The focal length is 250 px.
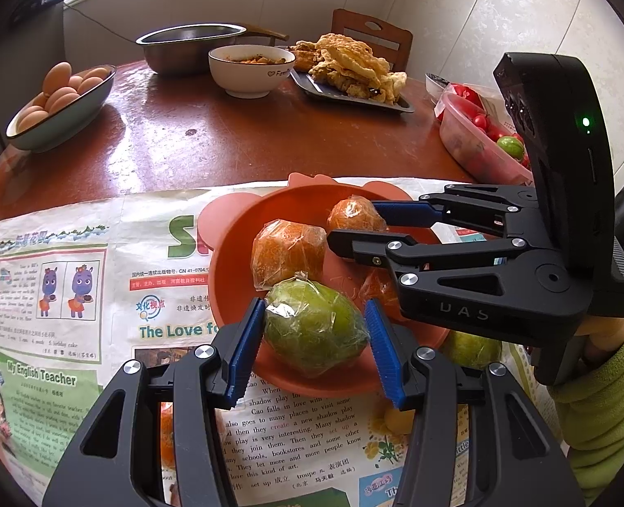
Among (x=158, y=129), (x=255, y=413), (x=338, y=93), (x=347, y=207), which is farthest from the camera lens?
(x=338, y=93)

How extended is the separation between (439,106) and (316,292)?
488mm

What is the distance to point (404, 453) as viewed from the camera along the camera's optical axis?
11.2cm

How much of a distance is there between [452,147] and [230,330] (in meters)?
0.37

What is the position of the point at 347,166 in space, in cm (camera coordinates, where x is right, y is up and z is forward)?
(3.5, 8.5, 23.9)

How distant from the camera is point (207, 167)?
0.20 m

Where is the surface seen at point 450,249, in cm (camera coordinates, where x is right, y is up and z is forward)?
(6.1, 0.1, 9.9)

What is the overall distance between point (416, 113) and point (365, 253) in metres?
0.40

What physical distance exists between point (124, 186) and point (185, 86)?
0.696 ft

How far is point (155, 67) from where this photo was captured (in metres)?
0.25

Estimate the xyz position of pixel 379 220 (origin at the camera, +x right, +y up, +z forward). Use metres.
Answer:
(0.043, 0.021, 0.157)

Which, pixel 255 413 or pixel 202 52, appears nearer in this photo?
pixel 255 413

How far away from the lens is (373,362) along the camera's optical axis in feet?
0.43

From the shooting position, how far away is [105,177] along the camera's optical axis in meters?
0.16

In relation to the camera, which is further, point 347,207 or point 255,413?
point 347,207

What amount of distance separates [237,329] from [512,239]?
0.410 feet

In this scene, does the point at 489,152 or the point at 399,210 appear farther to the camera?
the point at 489,152

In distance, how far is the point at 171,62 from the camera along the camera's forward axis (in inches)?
9.72

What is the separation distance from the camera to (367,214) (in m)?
0.15

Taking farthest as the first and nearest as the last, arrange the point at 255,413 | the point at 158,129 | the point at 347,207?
1. the point at 158,129
2. the point at 347,207
3. the point at 255,413

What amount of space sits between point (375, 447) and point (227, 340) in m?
0.11

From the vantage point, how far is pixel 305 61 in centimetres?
36.0

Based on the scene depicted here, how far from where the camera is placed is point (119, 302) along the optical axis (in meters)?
0.12
